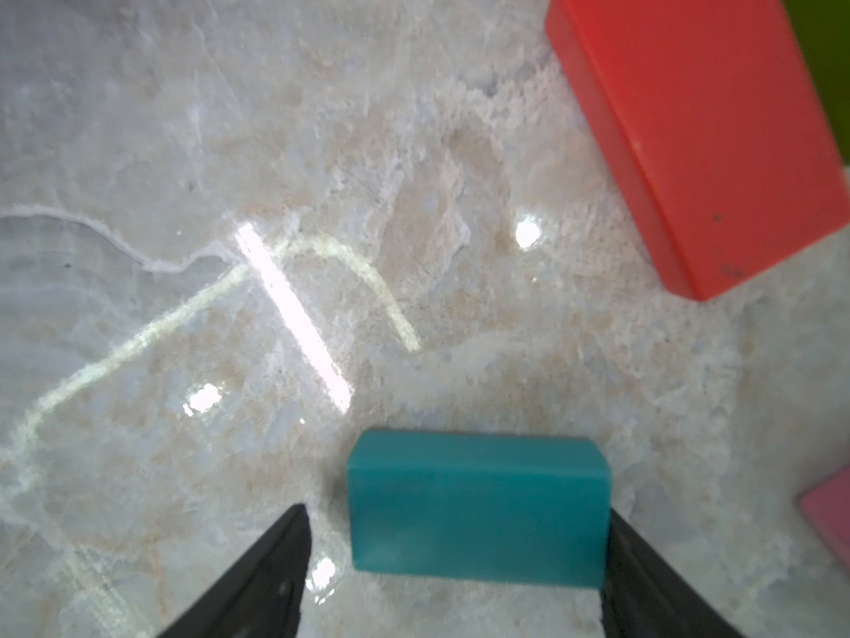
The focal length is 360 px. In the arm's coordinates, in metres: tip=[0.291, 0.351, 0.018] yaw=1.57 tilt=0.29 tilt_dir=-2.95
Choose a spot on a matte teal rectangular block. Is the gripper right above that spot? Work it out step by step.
Matte teal rectangular block: pixel (464, 506)
Where the gripper would land: (456, 523)
Offset right in the image ~ 0.003 m
Offset up in the image ~ 0.013 m
Image right, in the arm's axes = (cos(yaw), sin(yaw)) = (cos(1.57), sin(1.57)) = (0.001, 1.000)
Image up, in the arm's axes = (-sin(yaw), cos(yaw)) = (-1.000, 0.001)
Move = offset right * image right + offset up * image up = 0.003 * (0.001, 1.000) + 0.013 * (-1.000, 0.001) = (-0.013, 0.003) m
Target = tip + move = (0.291, 0.351) + (-0.013, 0.003) = (0.278, 0.354) m
Length of the move = sqrt((-0.013)**2 + 0.003**2) = 0.013 m
Lined up (within 0.02 m)? 0.013 < 0.02, so yes
